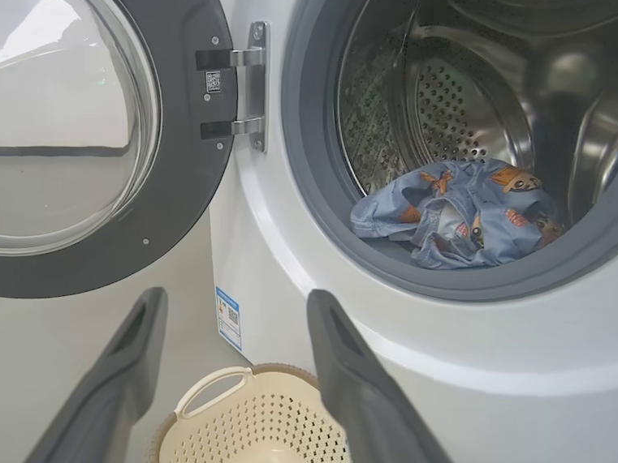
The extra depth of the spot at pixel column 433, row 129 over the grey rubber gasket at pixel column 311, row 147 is 28.9 centimeters.
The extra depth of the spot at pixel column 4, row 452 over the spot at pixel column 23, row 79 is 14.3 centimeters.
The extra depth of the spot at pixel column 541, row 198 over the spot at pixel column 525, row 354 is 7.2 centimeters.
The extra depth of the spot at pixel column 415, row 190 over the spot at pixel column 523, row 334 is 9.2 centimeters.
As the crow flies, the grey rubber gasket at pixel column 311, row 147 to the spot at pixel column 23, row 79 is 30.1 centimeters.
